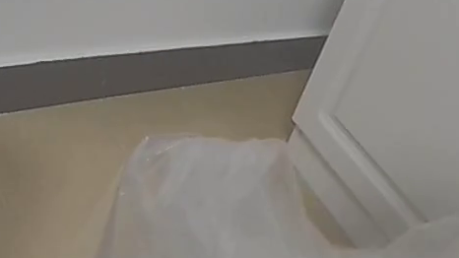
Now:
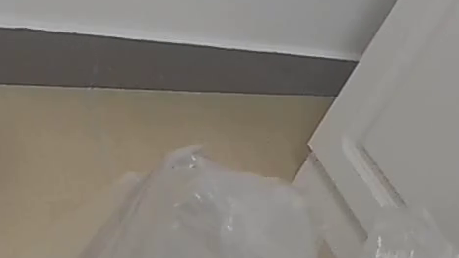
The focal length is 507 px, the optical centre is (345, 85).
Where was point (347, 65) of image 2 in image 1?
[318, 40]
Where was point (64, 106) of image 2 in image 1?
[85, 119]
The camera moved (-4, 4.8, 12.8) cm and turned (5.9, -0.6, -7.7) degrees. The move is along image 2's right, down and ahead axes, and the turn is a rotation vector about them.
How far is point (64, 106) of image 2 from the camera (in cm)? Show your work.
Match in image 1: (85, 119)
Lens distortion: too large to triangulate
Depth ≈ 64.0 cm
